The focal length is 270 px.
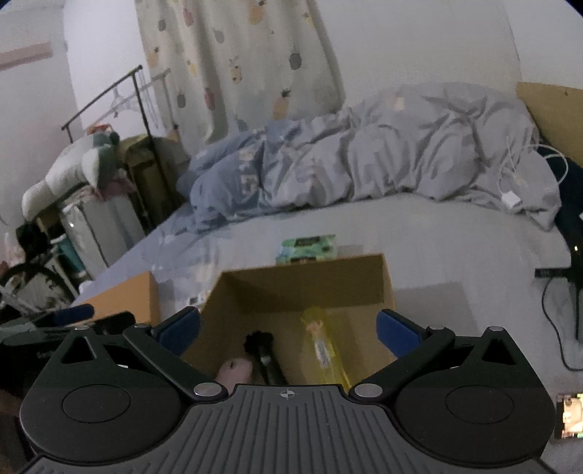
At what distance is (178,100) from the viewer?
4.718ft

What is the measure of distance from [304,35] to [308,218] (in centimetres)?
98.4

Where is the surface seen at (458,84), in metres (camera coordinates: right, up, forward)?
(0.758, 0.714, 0.894)

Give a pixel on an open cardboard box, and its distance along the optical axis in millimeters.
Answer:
[364, 281], 461 millimeters

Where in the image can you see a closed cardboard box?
(131, 295)

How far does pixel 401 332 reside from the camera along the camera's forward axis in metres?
0.103

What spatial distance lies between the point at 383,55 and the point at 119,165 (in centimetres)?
151.8

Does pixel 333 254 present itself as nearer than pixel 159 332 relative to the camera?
No

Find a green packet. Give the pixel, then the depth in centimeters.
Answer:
[308,248], 62.1 centimeters

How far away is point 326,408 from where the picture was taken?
50mm

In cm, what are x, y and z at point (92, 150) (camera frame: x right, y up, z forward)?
(-93.6, 44.7, 101.1)

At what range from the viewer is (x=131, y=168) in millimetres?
1399

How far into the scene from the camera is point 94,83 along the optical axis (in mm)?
1508

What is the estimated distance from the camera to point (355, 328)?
45.2cm

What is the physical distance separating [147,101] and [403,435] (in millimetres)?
1968

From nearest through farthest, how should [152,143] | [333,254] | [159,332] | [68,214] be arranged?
[159,332] < [333,254] < [68,214] < [152,143]

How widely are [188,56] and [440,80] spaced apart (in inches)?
55.14

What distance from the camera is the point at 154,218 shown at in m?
1.586

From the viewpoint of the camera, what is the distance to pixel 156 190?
5.046 ft

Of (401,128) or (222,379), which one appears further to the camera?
(401,128)
